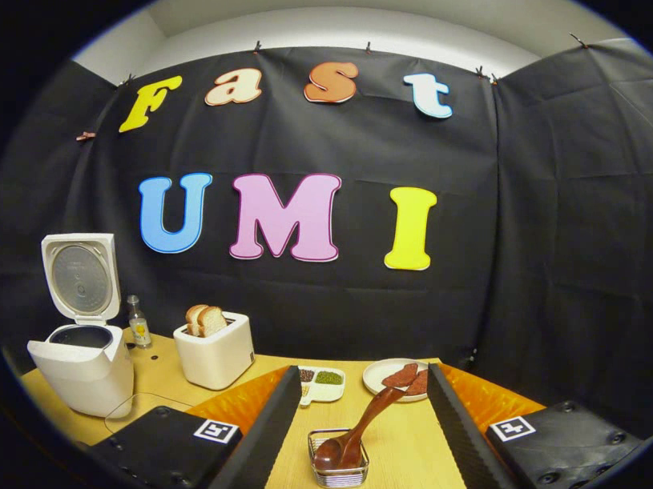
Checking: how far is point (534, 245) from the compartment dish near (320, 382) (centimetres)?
I'd say 80 centimetres.
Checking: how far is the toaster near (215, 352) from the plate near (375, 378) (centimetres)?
I'd say 38 centimetres.
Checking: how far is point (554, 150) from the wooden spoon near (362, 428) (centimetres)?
I'd say 100 centimetres.
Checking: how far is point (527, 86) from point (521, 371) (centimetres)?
I'd say 125 centimetres.
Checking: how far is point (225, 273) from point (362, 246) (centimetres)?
I'd say 46 centimetres.
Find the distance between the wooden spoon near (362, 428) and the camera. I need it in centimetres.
25 centimetres.
